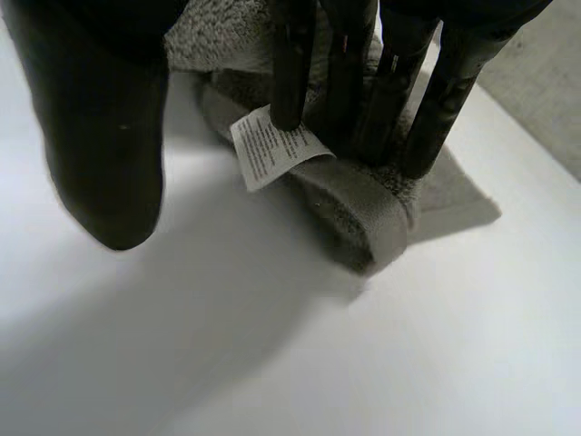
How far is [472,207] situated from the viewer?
0.391 meters

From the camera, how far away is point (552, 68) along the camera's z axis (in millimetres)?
540

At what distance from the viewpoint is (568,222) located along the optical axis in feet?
1.514

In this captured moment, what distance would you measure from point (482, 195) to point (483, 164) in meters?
0.065

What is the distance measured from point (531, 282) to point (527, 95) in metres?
0.361

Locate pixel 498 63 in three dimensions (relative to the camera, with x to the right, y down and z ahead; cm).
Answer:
(34.8, -25.0, 58.2)

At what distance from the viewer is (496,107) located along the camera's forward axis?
58.3cm

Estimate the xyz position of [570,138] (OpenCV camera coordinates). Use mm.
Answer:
(441, -119, 552)

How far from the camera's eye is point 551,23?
525mm

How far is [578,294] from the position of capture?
1.252 ft

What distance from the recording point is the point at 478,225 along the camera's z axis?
1.240 ft

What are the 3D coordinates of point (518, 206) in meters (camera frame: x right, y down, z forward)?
(0.283, -0.010, 0.434)

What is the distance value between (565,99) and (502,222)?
0.294 m

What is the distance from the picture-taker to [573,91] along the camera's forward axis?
0.533m

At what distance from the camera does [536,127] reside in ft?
1.889
